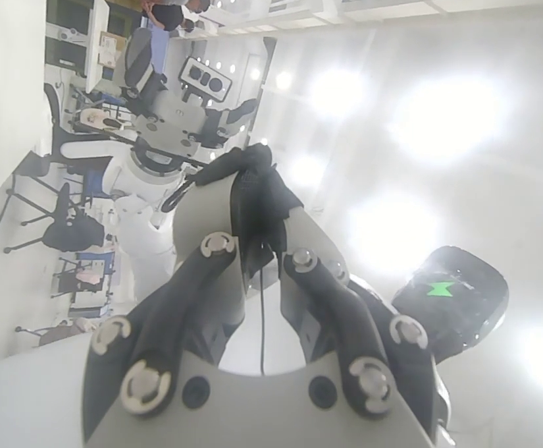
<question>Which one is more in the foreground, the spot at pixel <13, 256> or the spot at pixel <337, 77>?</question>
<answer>spot at pixel <13, 256></answer>
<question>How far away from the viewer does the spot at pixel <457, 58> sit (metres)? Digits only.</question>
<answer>3.71</answer>
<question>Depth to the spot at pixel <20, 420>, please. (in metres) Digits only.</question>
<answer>0.31</answer>
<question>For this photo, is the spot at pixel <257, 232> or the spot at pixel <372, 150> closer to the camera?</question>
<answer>spot at pixel <257, 232></answer>
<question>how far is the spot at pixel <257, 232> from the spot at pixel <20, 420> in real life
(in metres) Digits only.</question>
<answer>0.35</answer>
